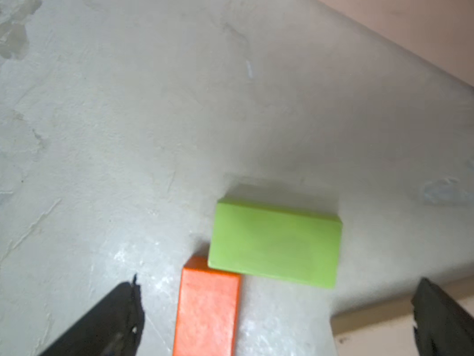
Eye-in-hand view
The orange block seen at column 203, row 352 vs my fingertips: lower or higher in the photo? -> Lower
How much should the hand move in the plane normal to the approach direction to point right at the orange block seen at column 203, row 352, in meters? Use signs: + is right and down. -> (-0.037, 0.066)
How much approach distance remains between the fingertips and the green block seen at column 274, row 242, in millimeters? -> 45
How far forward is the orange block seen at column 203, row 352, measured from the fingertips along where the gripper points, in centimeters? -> 2.5
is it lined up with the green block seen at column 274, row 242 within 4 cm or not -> Yes
